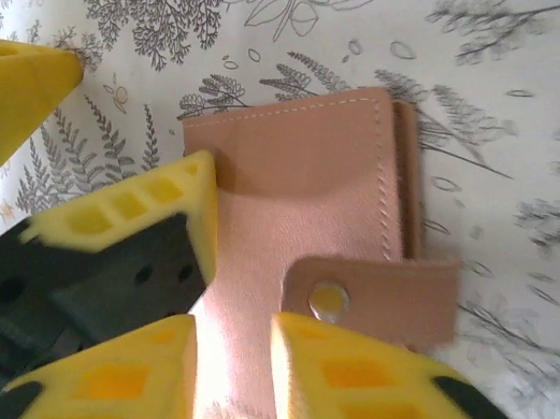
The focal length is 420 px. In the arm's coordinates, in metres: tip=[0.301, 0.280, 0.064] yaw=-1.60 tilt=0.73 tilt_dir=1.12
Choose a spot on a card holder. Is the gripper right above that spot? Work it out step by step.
Card holder: at (313, 173)
Where the gripper would land: (297, 291)
Gap right in the image: about -0.003 m
Gap up in the image: about 0.031 m
Image right, in the arm's axes = (cos(yaw), sin(yaw)) = (cos(-1.60), sin(-1.60)) = (-0.029, -1.000)
Image up, in the arm's axes = (-sin(yaw), cos(yaw)) = (1.000, -0.029)
Move = gap right * image right + gap up * image up = -0.003 * (-0.029, -1.000) + 0.031 * (1.000, -0.029) = (0.031, 0.002) m
New position = tip + move = (0.301, 0.280) + (0.031, 0.002) = (0.332, 0.282) m
Distance to move = sqrt(0.031^2 + 0.002^2) = 0.031 m
Lined up (within 0.02 m)? 0.031 >= 0.02, so no
